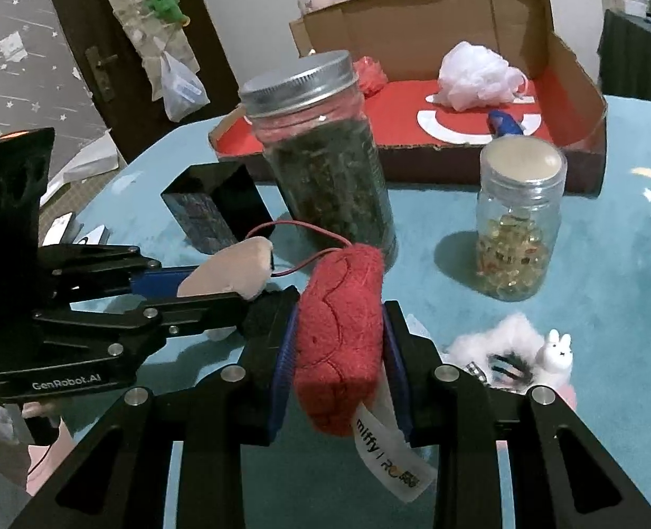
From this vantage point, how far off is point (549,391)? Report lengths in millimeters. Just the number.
65
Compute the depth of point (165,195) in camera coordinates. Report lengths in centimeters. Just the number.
23.4
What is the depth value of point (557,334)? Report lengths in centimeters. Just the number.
12.1
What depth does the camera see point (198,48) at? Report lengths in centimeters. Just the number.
130.8
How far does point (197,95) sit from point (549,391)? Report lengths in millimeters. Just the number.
1522
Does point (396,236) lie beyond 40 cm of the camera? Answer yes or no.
No
